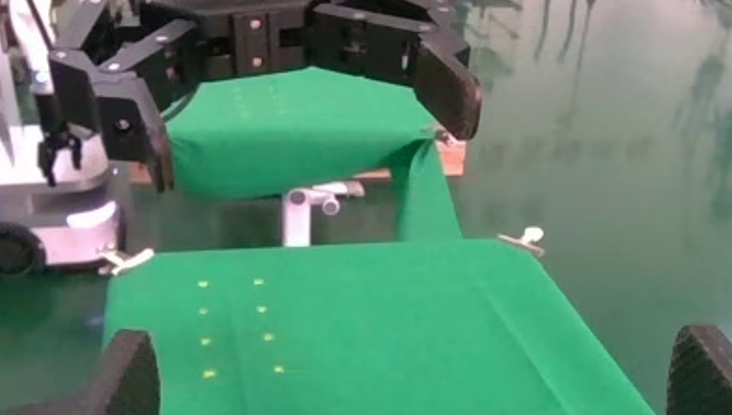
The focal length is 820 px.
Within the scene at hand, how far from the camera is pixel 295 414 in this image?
2.611ft

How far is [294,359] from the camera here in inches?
34.45

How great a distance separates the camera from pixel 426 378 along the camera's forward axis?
856 millimetres

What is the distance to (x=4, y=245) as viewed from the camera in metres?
1.894

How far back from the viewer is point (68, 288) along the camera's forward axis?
2.022 metres

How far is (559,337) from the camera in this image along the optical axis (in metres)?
0.927

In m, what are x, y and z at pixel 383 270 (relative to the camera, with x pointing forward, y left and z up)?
(1.050, -0.023, -0.082)

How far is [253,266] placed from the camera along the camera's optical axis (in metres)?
1.053

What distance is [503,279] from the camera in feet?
3.398

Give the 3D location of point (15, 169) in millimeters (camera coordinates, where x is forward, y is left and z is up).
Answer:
(1869, 796, 84)

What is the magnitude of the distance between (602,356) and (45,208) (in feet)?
4.702

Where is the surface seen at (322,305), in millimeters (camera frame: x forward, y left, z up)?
(974, 53, -119)

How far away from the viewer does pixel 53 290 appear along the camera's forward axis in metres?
2.012
